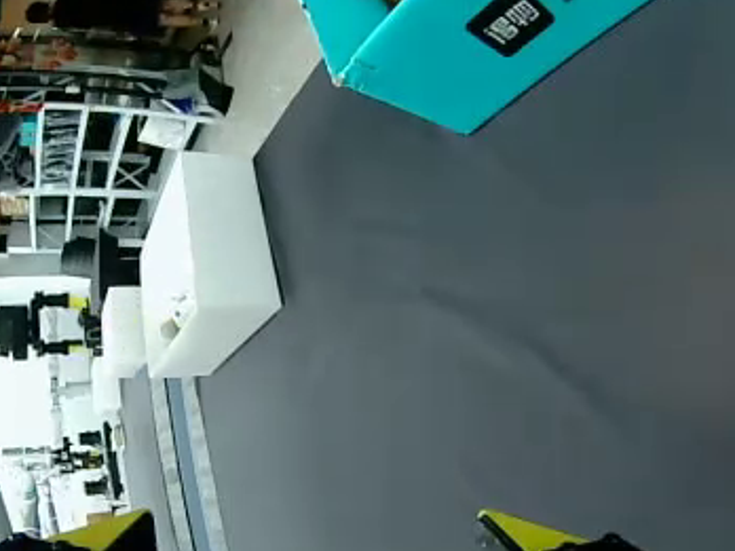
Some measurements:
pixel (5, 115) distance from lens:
235.7 centimeters
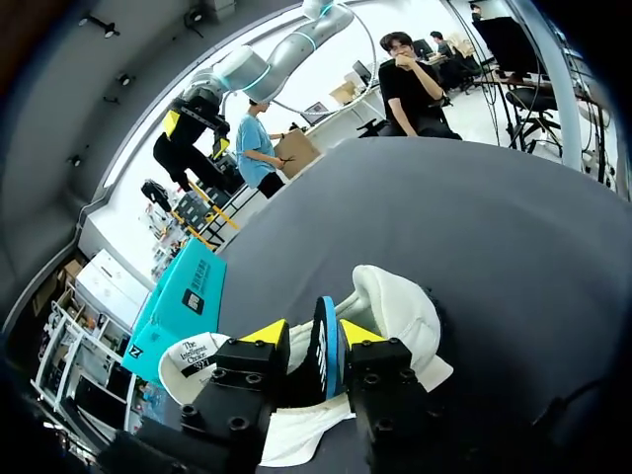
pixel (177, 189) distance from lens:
263.9 centimeters
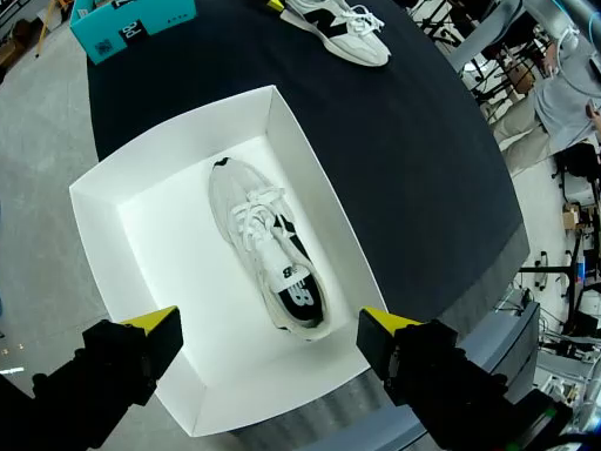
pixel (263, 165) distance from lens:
40.9 centimeters
